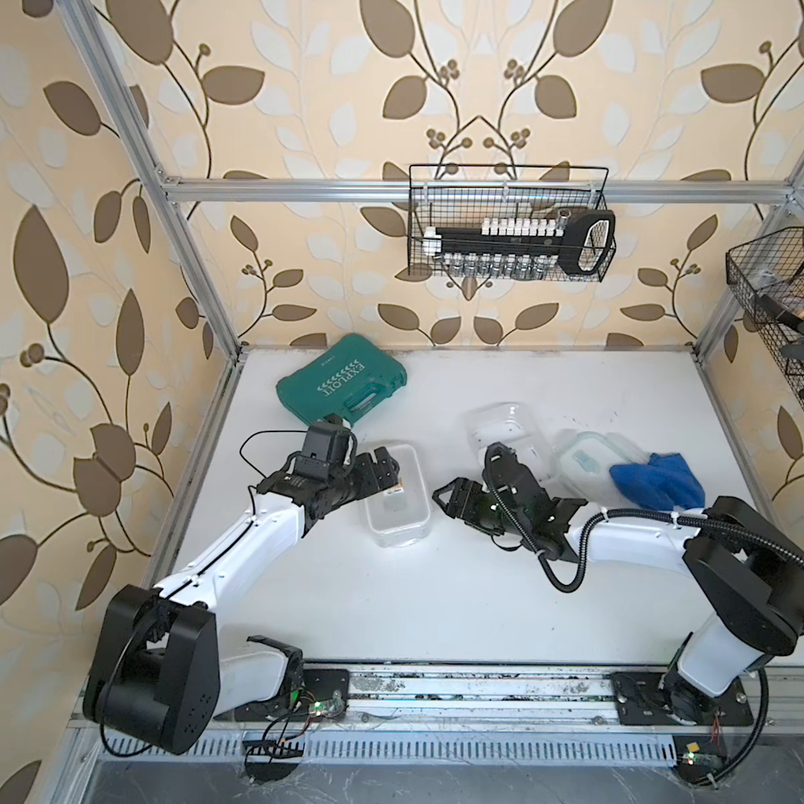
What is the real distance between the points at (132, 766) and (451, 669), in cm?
47.1
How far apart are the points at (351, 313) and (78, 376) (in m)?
0.577
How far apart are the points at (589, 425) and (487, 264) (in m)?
0.431
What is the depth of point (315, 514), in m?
0.620
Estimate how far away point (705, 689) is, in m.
0.621
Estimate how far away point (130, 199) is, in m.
0.890
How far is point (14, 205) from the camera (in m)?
0.651
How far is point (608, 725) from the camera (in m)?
0.732
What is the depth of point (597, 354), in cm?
123.7
